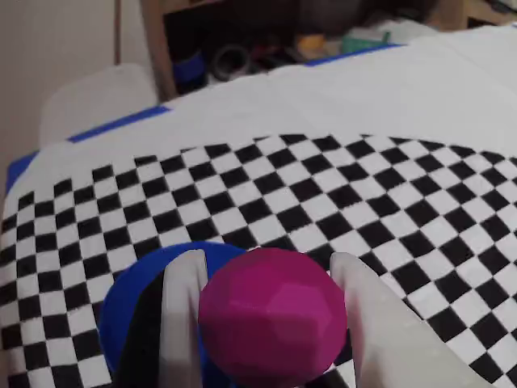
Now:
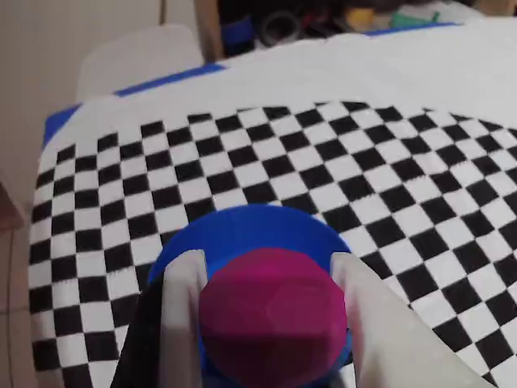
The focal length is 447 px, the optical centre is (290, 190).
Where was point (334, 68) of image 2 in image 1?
[274, 101]
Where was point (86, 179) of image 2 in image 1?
[45, 224]
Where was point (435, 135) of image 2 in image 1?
[372, 160]
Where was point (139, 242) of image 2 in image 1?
[94, 281]
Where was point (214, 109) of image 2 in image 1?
[158, 151]
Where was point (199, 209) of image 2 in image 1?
[146, 248]
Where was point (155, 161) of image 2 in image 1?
[106, 204]
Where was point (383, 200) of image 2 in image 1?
[320, 228]
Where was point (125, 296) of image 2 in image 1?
[84, 331]
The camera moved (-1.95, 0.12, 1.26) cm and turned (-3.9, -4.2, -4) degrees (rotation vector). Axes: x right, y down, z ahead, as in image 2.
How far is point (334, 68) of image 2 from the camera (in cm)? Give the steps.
In image 1: (274, 101)
Lens distortion: too large to triangulate
Depth by eye ≈ 40.4 cm
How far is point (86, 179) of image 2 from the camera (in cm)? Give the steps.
In image 1: (45, 224)
Lens distortion: too large to triangulate
Depth by eye ≈ 31.5 cm
